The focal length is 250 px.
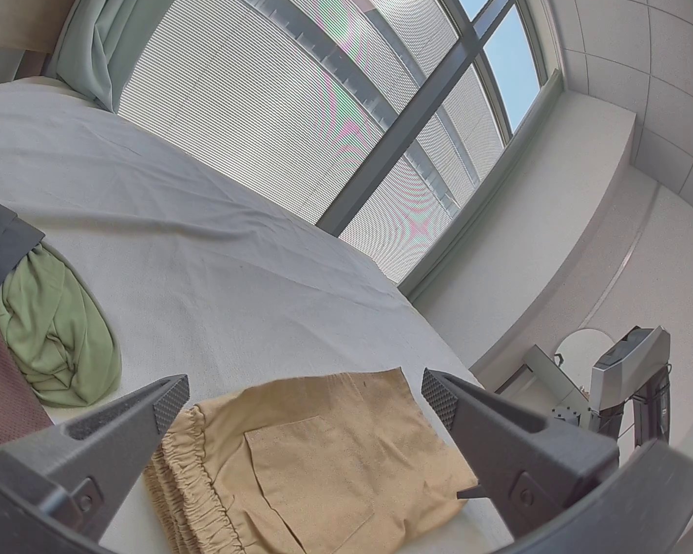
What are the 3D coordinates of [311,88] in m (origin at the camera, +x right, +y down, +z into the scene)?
(-0.136, -0.879, 0.986)

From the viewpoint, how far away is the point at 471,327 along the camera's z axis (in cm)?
194.3

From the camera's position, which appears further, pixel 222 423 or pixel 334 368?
pixel 334 368

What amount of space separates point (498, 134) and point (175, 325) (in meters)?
2.531

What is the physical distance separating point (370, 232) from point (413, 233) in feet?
1.369

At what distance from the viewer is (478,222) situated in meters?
2.025

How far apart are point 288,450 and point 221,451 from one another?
8.0 cm

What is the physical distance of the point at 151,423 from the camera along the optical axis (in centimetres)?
5.7

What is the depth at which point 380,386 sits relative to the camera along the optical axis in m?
0.446

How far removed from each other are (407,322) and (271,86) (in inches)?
45.45

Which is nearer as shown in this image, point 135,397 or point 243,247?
point 135,397

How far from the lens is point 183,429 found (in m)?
0.124

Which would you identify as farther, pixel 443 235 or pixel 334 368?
pixel 443 235

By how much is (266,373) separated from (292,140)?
114.7 cm

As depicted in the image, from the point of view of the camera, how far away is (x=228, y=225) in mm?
548

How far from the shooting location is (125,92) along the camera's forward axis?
555mm

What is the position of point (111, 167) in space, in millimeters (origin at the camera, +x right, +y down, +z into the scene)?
(-466, -215, 339)

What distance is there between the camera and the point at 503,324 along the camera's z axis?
182.3cm

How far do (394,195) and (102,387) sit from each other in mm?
1681

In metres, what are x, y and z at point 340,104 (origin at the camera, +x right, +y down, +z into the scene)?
(-0.003, -0.878, 1.119)

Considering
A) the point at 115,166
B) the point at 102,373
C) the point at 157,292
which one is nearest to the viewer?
the point at 102,373

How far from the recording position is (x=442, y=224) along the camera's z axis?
2045mm

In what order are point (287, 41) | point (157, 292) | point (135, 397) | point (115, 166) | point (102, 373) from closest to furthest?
point (135, 397) < point (102, 373) < point (157, 292) < point (115, 166) < point (287, 41)
